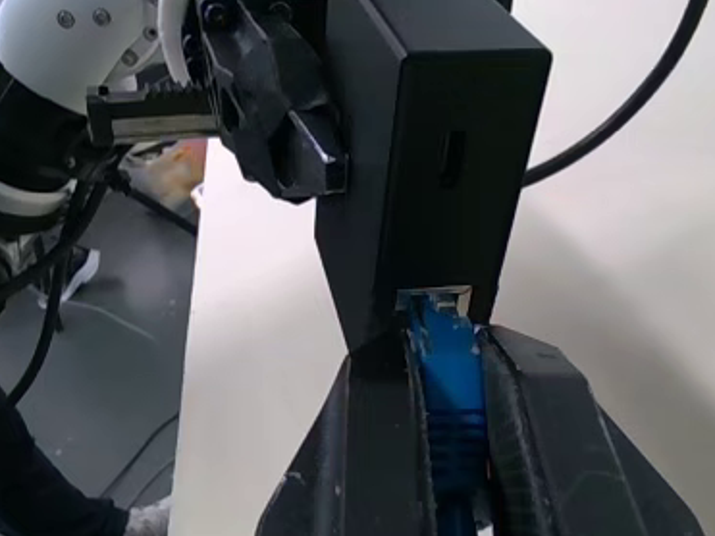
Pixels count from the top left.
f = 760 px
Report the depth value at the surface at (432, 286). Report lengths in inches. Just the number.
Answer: 4.3
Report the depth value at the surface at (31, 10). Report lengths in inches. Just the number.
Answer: 9.6
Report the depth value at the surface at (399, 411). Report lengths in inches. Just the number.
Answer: 2.9
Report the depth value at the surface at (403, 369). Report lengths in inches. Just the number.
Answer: 3.2
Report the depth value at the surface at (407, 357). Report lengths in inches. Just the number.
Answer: 3.3
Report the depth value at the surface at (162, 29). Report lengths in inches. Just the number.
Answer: 7.8
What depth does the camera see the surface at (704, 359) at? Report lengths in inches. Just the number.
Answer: 9.7
